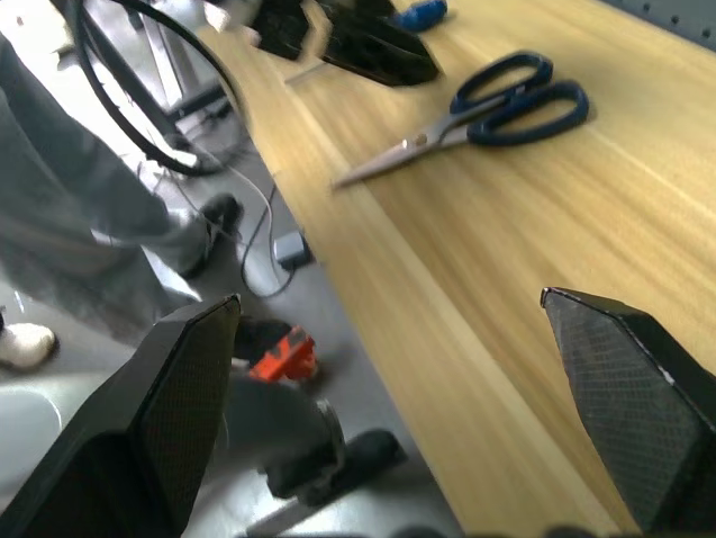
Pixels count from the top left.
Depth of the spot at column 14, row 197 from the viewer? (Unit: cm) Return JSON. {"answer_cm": 71.1}
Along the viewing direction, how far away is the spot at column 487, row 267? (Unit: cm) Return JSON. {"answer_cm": 24.5}
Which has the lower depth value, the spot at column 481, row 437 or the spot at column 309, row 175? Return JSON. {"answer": "spot at column 481, row 437"}
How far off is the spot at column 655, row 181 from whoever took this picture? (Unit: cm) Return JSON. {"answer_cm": 24.2}
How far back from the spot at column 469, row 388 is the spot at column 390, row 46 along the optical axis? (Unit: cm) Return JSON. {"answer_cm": 5.6}
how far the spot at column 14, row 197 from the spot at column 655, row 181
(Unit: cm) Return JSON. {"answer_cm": 86.6}
